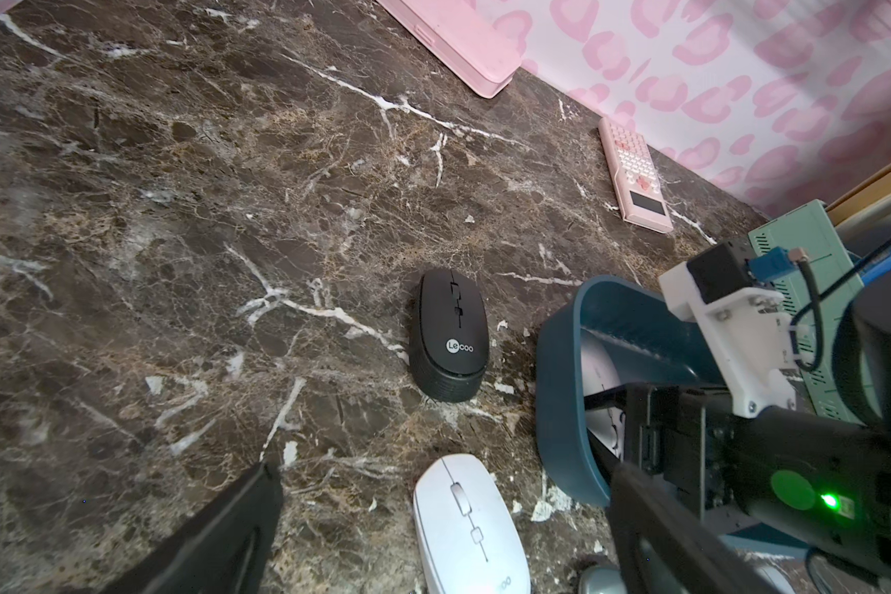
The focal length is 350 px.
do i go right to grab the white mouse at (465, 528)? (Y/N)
Y.

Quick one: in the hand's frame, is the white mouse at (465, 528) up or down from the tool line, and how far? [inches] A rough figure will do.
Shift 5 in down.

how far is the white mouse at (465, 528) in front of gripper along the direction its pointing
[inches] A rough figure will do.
It's 2 in.

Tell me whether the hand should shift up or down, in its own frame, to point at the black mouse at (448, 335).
You'd move down.

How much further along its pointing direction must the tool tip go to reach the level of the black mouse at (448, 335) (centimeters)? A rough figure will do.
Something like 14 cm.

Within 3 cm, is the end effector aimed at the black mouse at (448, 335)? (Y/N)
N.

